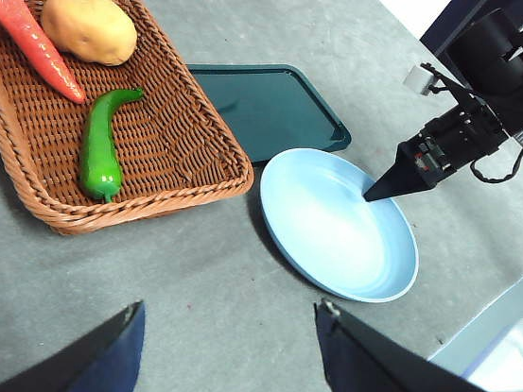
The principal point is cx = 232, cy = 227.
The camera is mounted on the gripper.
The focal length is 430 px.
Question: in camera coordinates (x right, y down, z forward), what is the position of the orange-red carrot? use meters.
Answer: [-0.170, -0.162, 0.377]

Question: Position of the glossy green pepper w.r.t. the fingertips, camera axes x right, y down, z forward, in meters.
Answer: [-0.109, -0.097, 0.221]

